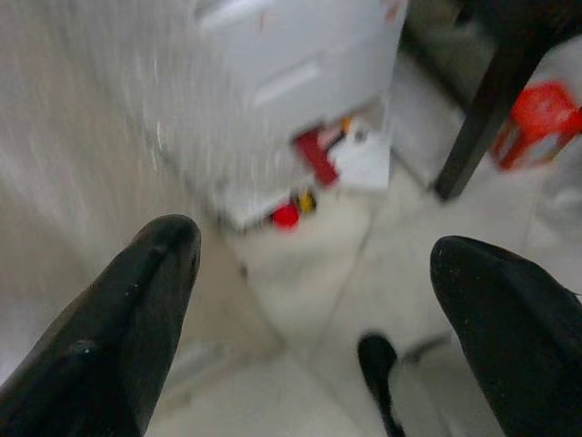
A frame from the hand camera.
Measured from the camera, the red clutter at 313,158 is seventy-five centimetres away.
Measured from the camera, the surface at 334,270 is seventy-three centimetres away.
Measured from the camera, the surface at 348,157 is eighty centimetres away.
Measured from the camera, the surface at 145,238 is eight centimetres away.
